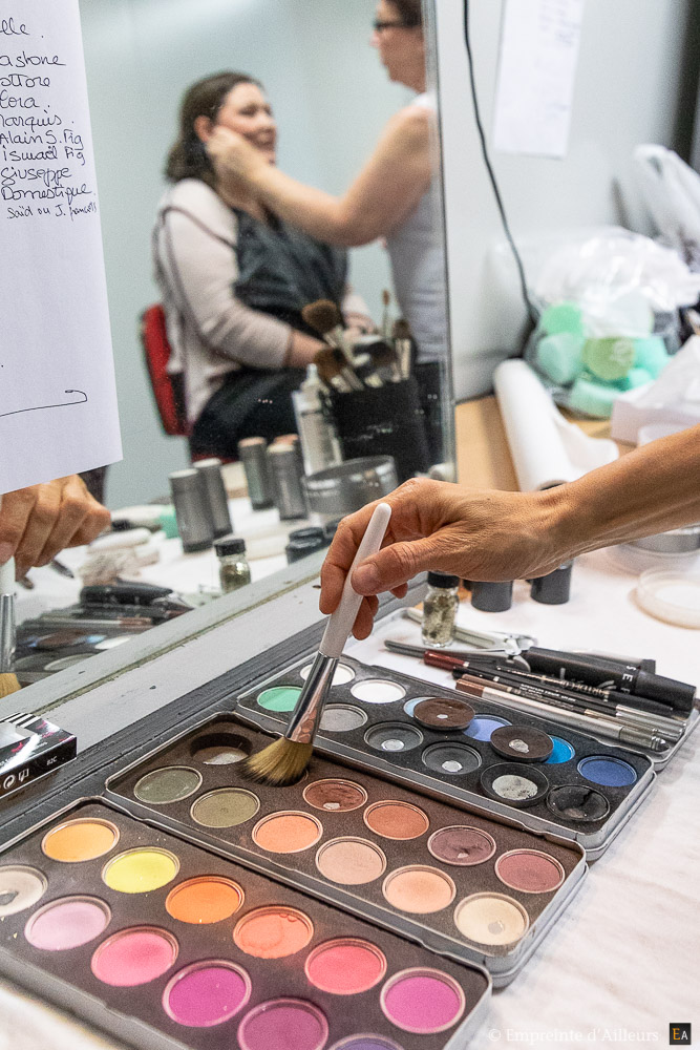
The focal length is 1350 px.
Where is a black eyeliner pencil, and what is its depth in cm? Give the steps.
Pixel: (567, 691)
Opposite edges: (453, 672), (672, 714)
Apparent span = √((672 - 453)² + (714 - 672)²) = 223 px
True span ≈ 12.3 cm
Distance = focal length × true span / apparent span = 1350 × 12.3 / 223 = 74.5 cm
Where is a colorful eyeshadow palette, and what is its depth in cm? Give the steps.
Pixel: (363, 845)
Opposite edges: (132, 765), (556, 912)
Apparent span = √((556 - 132)² + (912 - 765)²) = 449 px
True span ≈ 21.2 cm
Distance = focal length × true span / apparent span = 1350 × 21.2 / 449 = 63.7 cm
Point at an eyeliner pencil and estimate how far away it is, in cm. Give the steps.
Pixel: (584, 708)
Opposite edges: (462, 676), (682, 731)
Apparent span = √((682 - 462)² + (731 - 676)²) = 227 px
True span ≈ 12.2 cm
Distance = focal length × true span / apparent span = 1350 × 12.2 / 227 = 72.6 cm
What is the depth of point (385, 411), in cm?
95.6
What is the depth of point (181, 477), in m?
0.830
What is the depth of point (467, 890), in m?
0.615
